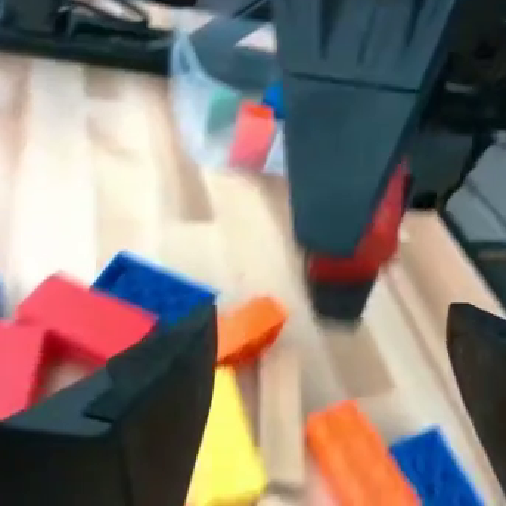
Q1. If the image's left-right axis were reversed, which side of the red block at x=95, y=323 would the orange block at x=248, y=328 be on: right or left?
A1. Left.

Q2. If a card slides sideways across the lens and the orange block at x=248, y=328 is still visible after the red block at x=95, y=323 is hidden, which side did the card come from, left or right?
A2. Left.

